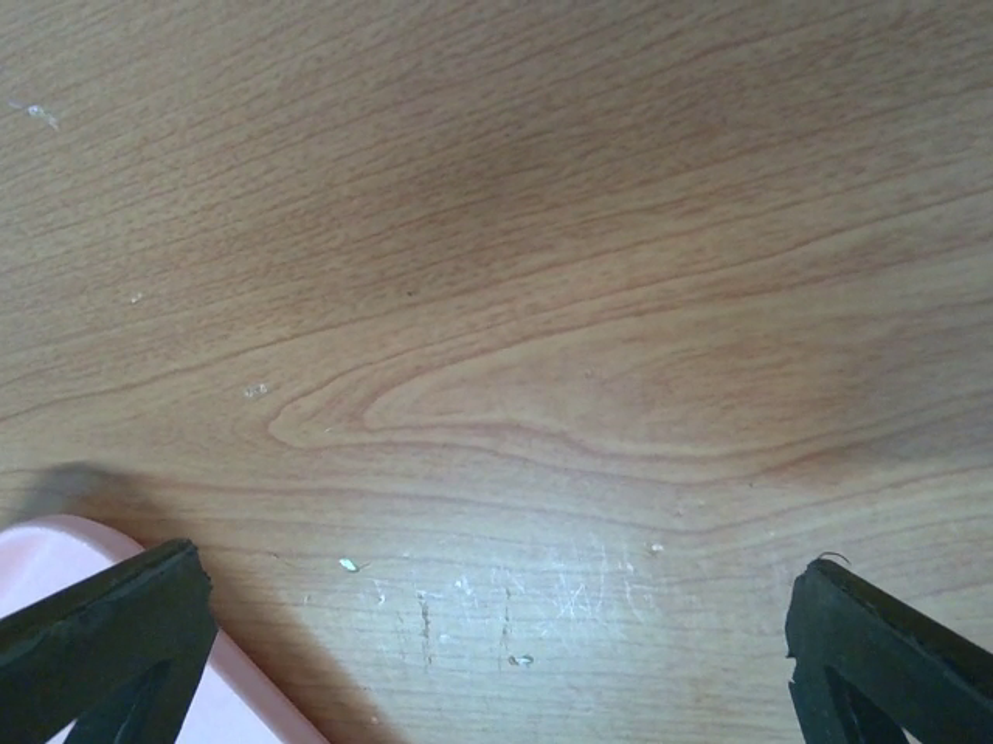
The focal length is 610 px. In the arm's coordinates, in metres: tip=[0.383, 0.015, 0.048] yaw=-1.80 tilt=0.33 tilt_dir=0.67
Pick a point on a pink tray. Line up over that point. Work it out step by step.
Pink tray: pixel (50, 554)
Going straight down, the gripper lands at: (550, 488)
Offset right in the image ≈ -0.141 m
Offset up in the image ≈ -0.036 m
Image right, in the arm's axes = (cos(yaw), sin(yaw)) = (cos(-1.80), sin(-1.80)) = (-0.227, -0.974)
Image up, in the arm's axes = (-sin(yaw), cos(yaw)) = (0.974, -0.227)
Move = offset right × image right + offset up × image up = -0.141 × (-0.227, -0.974) + (-0.036) × (0.974, -0.227) = (-0.003, 0.146) m
Target = tip + move = (0.383, 0.015) + (-0.003, 0.146) = (0.380, 0.161) m
Length of the move = √((-0.003)² + 0.146²) = 0.146 m
Lined up to begin with (within 0.02 m)? 0.146 ≥ 0.02, so no
